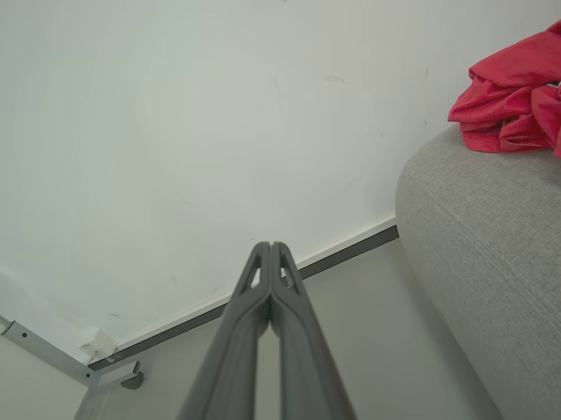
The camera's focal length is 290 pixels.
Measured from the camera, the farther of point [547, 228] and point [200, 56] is point [200, 56].
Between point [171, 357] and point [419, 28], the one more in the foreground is point [419, 28].
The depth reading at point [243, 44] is 547 millimeters.
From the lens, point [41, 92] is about 572 millimeters away.
